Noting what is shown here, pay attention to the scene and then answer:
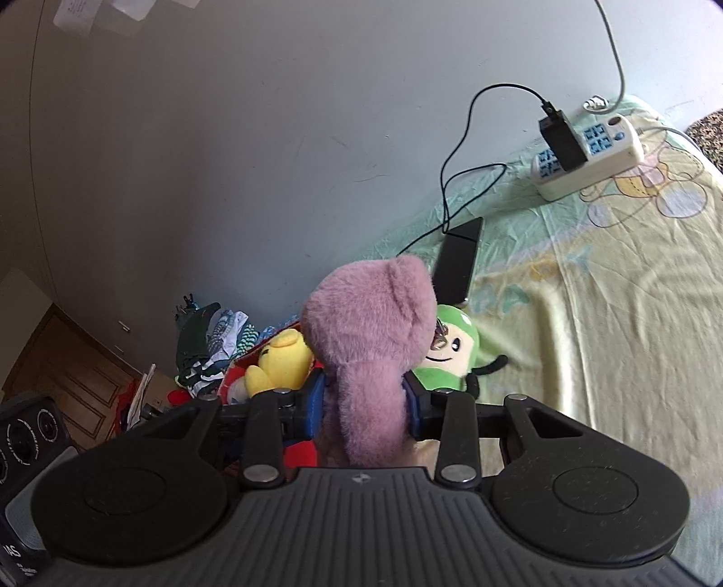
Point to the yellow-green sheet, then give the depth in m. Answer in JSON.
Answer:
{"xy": [610, 316], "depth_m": 0.242}

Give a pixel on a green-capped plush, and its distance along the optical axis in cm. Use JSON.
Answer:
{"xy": [445, 357], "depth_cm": 30.5}

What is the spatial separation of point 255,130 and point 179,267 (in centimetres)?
62.2

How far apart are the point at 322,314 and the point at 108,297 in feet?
5.982

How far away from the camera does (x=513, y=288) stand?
1.192ft

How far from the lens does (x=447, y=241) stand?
1.712ft

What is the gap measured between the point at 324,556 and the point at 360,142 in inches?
25.43

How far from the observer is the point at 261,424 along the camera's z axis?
7.6cm

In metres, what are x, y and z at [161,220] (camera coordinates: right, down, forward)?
(-0.610, -0.224, 0.884)

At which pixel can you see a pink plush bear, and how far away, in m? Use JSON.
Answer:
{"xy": [371, 334], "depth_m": 0.127}

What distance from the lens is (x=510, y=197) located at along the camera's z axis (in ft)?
1.547

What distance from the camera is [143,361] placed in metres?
1.956

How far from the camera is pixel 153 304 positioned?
1.280 metres

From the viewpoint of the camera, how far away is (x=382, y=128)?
56.4 cm

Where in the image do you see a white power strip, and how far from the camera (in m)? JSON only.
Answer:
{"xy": [588, 163], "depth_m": 0.324}

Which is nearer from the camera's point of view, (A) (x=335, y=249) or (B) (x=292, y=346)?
(B) (x=292, y=346)

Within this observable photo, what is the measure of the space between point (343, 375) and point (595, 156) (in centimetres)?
40.3

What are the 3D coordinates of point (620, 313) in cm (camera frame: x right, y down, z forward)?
(22.8, 1.7, 23.5)

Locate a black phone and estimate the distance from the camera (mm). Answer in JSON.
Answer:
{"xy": [459, 258], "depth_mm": 469}

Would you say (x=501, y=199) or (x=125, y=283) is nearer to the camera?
(x=501, y=199)

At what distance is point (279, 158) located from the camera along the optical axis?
25.90 inches

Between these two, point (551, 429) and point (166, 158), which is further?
point (166, 158)
